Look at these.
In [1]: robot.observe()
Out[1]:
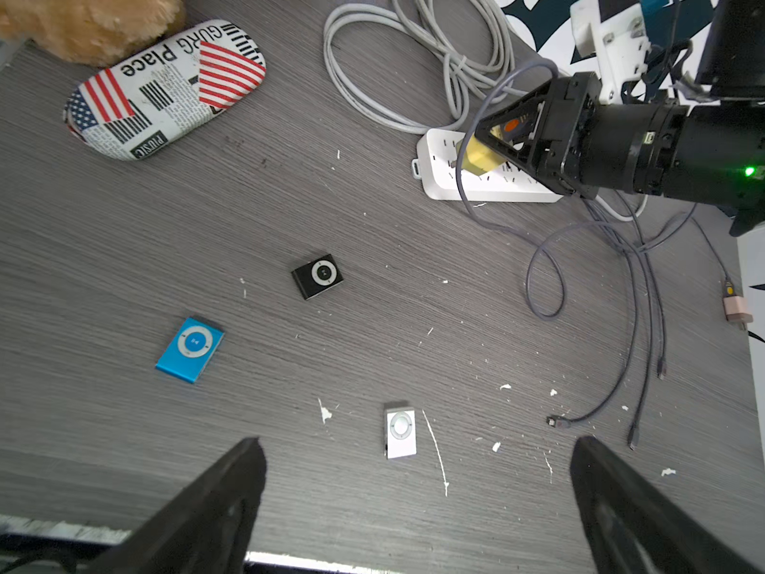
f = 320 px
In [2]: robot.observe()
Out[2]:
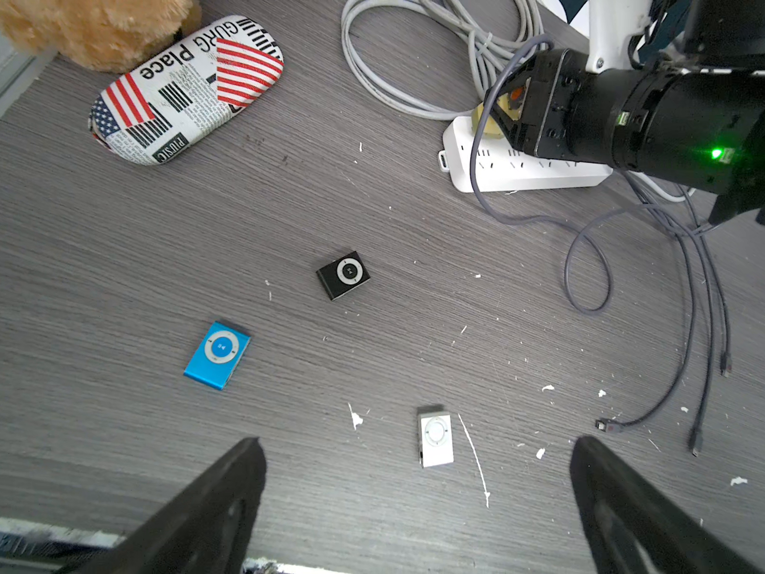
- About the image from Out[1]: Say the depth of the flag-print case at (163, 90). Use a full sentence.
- The range from the camera to the flag-print case at (163, 90) is 10 inches.
